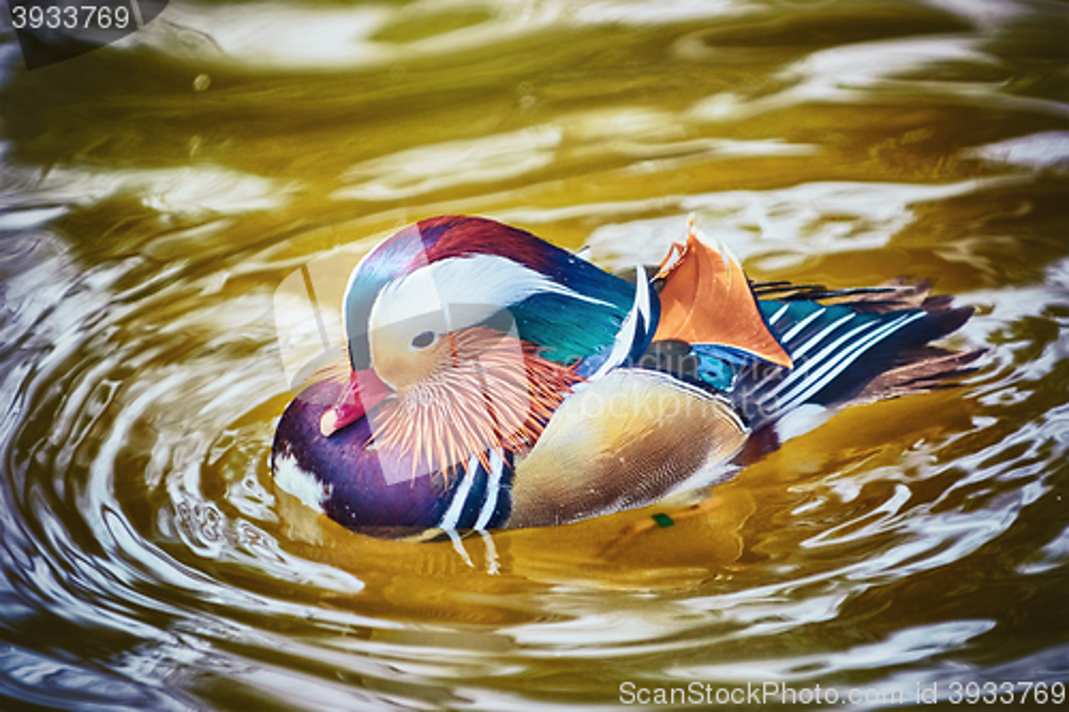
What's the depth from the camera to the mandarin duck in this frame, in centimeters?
around 79.7 cm
